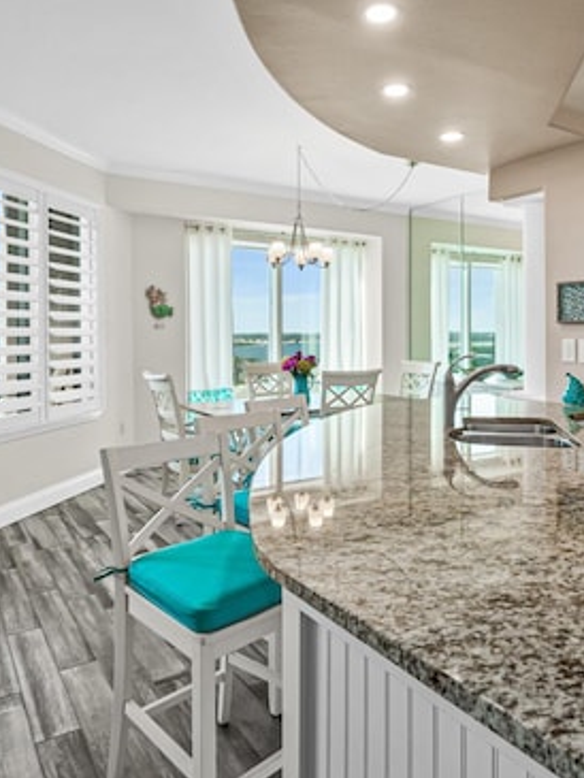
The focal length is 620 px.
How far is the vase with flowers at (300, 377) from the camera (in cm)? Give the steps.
Edge pixels: (299, 349), (299, 395)
Real size ≈ 30.8 cm
Size in pixels = 395 - 349 = 46 px
Depth = focal length · real size / size in pixels = 620 · 30.8 / 46 = 415.1 cm
